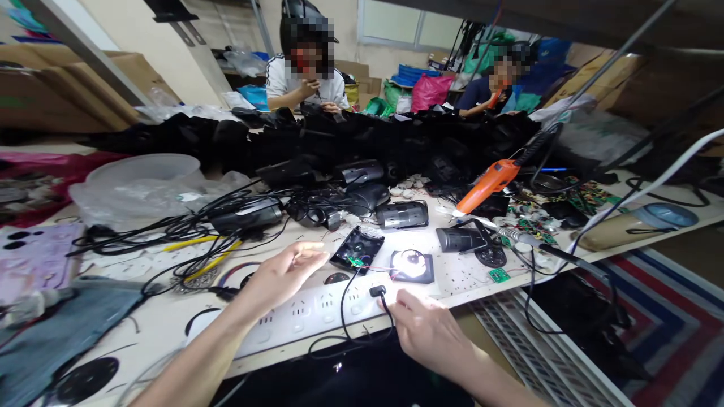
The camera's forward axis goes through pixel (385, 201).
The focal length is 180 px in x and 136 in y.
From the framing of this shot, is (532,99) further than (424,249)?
Yes

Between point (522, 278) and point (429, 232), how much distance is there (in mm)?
225

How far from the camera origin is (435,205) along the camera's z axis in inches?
20.68

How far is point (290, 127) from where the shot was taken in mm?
632

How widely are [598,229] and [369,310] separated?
64.5cm

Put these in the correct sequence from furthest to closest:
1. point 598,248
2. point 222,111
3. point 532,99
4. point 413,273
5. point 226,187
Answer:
point 532,99
point 222,111
point 598,248
point 226,187
point 413,273

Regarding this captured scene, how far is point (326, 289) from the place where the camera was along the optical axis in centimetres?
30.0

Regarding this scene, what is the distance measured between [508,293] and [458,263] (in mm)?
516

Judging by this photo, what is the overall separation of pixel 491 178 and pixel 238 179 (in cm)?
54.5

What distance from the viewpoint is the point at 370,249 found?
15.18 inches

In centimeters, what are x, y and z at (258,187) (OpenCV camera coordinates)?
(-32.7, -4.8, 46.3)

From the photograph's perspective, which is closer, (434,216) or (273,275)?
(273,275)

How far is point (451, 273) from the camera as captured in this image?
374 mm

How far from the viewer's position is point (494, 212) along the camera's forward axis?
49.3 cm

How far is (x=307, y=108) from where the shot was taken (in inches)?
35.63

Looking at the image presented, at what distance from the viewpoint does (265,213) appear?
1.195 ft

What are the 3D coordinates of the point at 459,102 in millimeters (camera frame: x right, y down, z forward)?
(576, -1016, 1380)

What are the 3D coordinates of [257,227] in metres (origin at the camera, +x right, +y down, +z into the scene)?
(-0.274, 0.074, 0.383)

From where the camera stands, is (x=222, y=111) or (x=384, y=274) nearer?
(x=384, y=274)

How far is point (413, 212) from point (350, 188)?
0.531ft

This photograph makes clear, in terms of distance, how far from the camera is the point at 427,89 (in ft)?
6.467

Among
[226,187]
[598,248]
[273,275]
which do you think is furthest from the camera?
[598,248]

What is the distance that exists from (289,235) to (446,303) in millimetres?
363
